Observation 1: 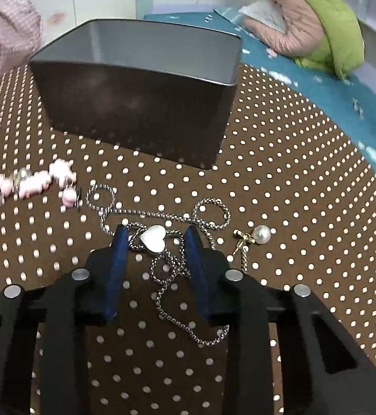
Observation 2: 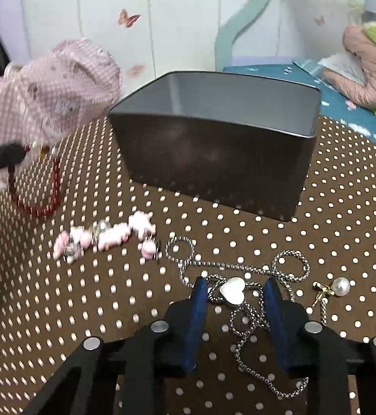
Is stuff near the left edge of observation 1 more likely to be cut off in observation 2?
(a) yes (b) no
(b) no

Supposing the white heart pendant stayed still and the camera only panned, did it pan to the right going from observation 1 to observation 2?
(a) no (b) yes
(a) no

